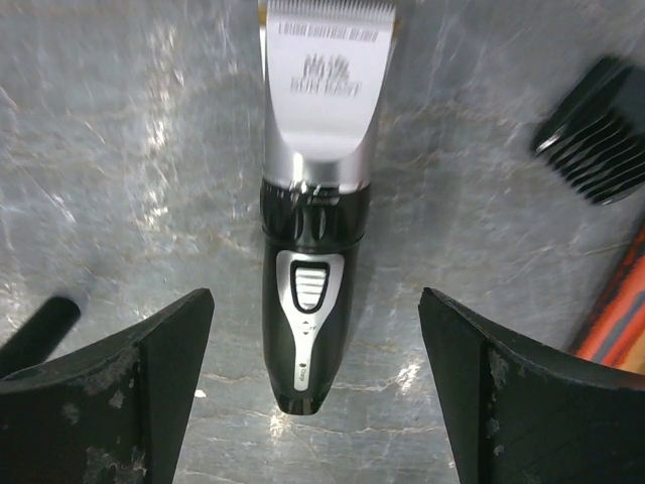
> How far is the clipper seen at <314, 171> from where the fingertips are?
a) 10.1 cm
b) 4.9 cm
b) 4.9 cm
